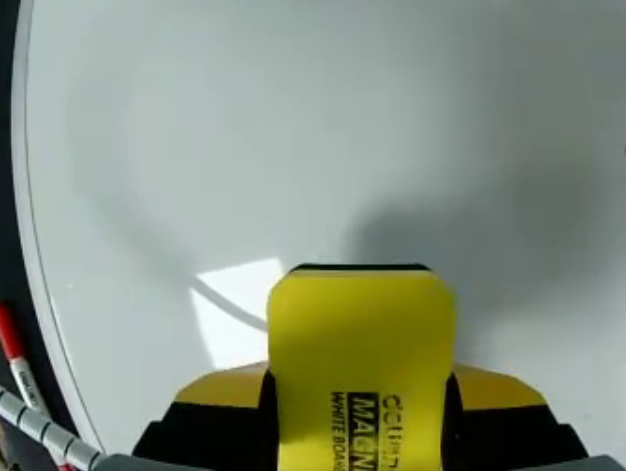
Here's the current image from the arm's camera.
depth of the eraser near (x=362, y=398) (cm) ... 9
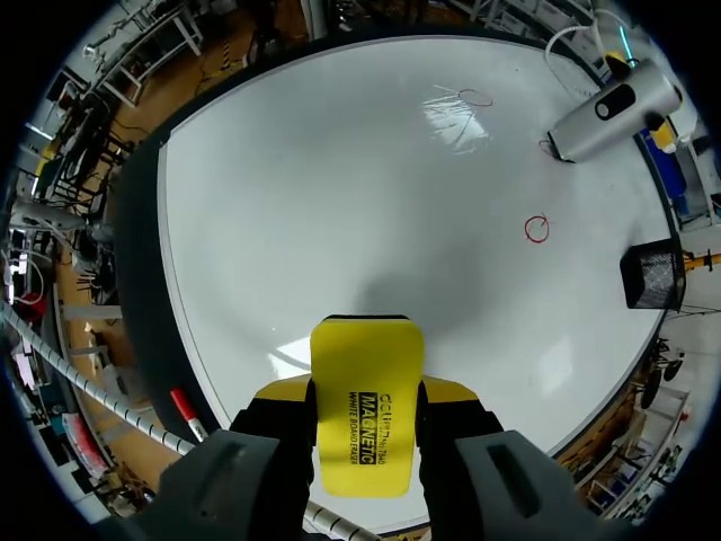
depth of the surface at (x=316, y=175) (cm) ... 19
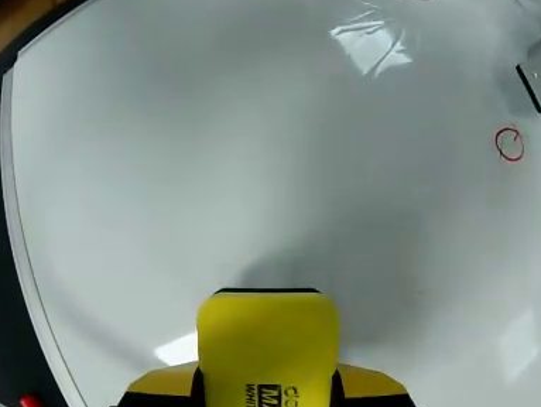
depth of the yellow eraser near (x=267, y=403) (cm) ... 8
